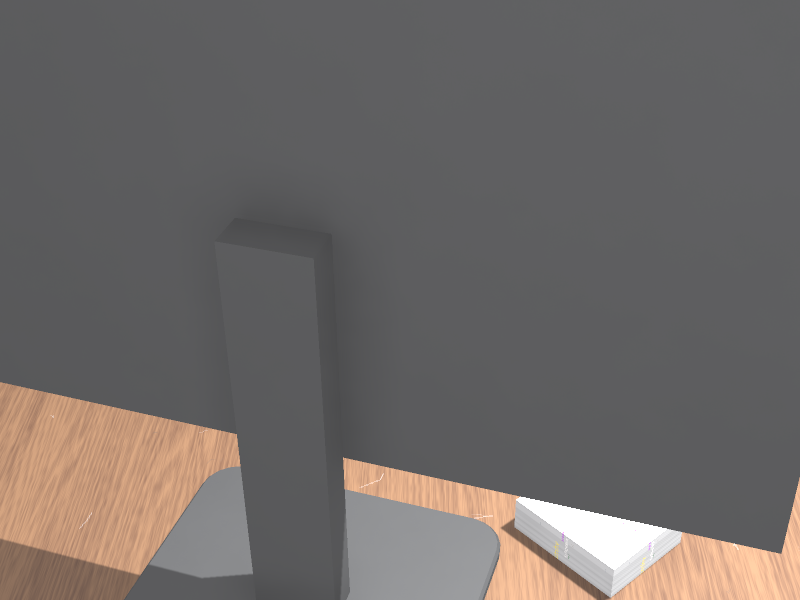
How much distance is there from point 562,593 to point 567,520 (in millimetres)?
48

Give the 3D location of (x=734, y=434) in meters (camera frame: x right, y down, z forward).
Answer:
(0.170, 0.068, 0.607)

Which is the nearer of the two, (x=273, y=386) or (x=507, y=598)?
(x=273, y=386)

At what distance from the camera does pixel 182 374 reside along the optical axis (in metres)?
0.71

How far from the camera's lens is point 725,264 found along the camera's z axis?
1.823ft

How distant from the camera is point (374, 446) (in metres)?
0.69

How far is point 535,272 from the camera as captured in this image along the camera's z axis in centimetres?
59.2

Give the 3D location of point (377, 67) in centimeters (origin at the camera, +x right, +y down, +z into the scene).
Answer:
(-1.1, -10.9, 55.8)

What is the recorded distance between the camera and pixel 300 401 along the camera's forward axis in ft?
2.15

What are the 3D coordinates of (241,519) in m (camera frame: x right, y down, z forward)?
(-0.110, 0.152, 0.825)

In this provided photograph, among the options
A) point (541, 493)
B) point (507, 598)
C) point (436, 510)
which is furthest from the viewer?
point (436, 510)

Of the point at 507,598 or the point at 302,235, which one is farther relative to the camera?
the point at 507,598

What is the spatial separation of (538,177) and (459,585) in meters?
0.32

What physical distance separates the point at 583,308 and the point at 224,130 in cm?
20.2

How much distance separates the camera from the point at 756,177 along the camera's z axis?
527mm

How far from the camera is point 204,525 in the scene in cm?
82.1

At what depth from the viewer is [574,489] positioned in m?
0.66

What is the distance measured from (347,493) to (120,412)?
21.1 cm

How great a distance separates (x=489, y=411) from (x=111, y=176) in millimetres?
242

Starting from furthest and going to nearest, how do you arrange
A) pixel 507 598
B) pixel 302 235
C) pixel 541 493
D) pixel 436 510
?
pixel 436 510
pixel 507 598
pixel 541 493
pixel 302 235

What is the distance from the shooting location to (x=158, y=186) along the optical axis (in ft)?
2.10

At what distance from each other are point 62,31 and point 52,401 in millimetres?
422
